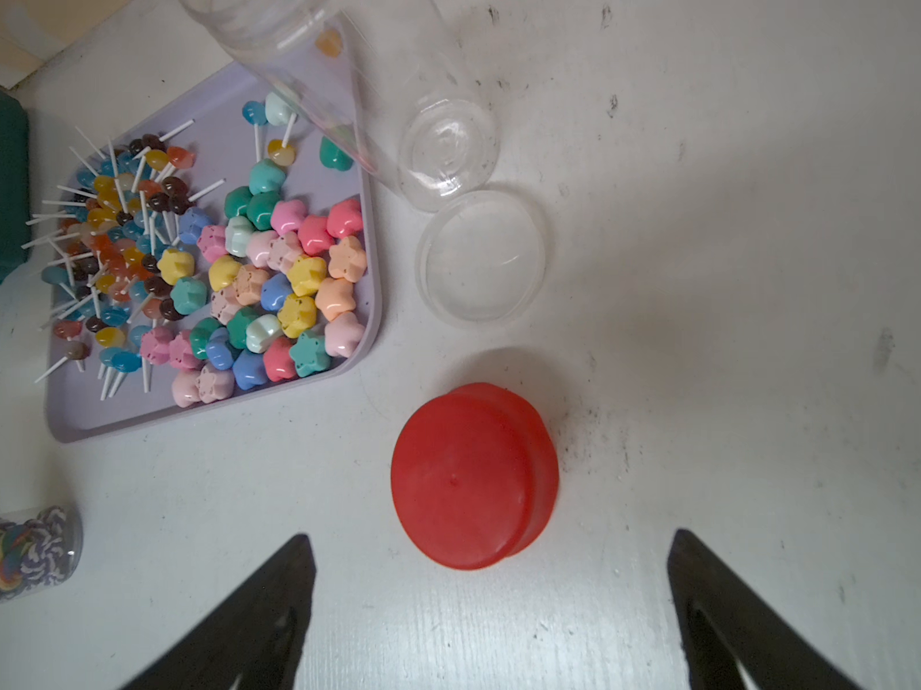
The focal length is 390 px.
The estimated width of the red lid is 7.2 cm.
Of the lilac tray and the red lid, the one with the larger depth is the lilac tray.
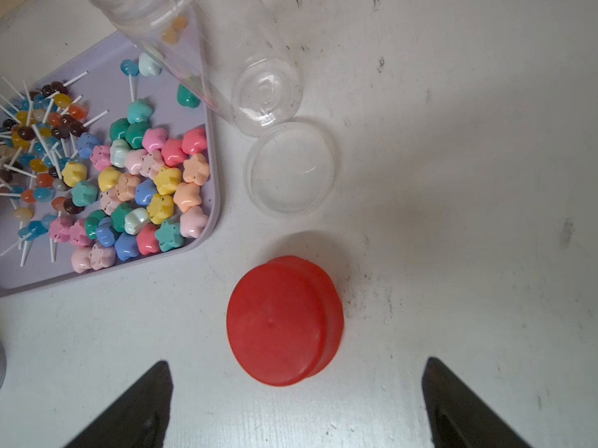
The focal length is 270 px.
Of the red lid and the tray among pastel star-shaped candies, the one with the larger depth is the tray among pastel star-shaped candies.
